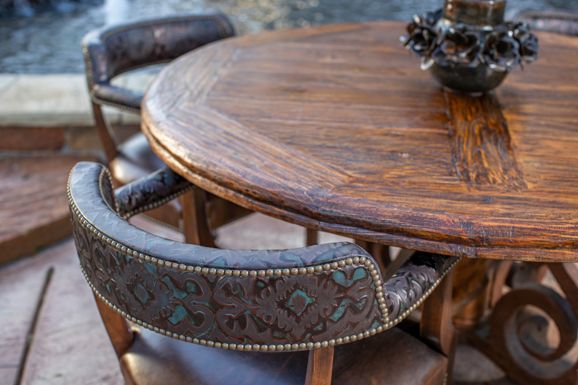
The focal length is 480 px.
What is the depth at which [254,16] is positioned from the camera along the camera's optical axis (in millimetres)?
3846

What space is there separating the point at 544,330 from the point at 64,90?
6.67ft

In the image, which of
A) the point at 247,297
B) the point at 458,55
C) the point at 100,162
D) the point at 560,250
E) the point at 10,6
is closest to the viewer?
the point at 247,297

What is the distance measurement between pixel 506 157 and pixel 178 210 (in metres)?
0.81

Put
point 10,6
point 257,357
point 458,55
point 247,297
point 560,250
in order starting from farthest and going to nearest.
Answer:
point 10,6 > point 458,55 > point 257,357 > point 560,250 > point 247,297

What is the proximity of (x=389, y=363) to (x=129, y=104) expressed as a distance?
95 cm

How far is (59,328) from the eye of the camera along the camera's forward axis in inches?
57.6

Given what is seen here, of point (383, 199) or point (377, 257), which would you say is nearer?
point (383, 199)

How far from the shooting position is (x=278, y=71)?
1.22 meters

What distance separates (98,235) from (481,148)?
0.65m

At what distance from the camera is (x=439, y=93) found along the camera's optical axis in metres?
1.11

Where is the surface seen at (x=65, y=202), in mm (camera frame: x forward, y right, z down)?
(1870, -868, 40)

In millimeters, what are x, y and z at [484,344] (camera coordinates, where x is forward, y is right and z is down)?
(1332, 540, 423)

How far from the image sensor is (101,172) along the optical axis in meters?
0.76

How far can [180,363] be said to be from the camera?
77 centimetres

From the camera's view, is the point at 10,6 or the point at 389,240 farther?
the point at 10,6

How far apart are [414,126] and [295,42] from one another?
25.3 inches

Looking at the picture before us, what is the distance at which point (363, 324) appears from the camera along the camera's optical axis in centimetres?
57

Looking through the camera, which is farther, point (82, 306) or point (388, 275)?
point (82, 306)

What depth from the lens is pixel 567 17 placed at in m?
1.85

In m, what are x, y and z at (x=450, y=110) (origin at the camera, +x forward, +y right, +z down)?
(1.02, 0.34, -0.17)

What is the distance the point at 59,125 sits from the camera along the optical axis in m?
2.03

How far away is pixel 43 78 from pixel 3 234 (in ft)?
2.80
